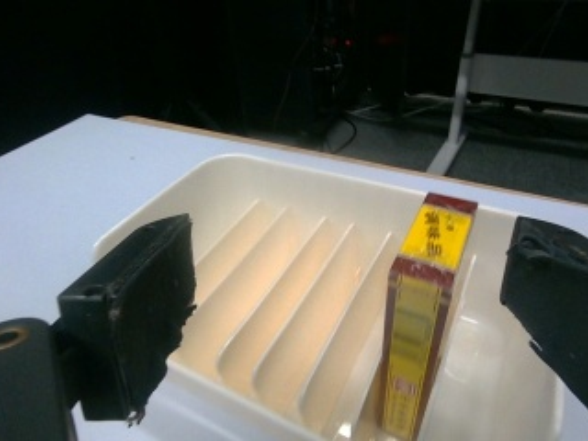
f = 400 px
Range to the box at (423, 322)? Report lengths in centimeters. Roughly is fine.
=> Around 15 cm.
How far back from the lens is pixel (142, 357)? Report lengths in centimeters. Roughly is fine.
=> Depth: 7 cm.
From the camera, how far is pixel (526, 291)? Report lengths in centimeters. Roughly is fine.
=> It's roughly 8 cm from the lens.
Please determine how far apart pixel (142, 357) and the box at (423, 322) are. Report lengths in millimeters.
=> Estimated: 114 mm.
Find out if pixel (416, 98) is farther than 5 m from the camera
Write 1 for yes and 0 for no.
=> 0
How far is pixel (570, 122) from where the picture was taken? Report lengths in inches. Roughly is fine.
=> It's roughly 72 in from the lens.
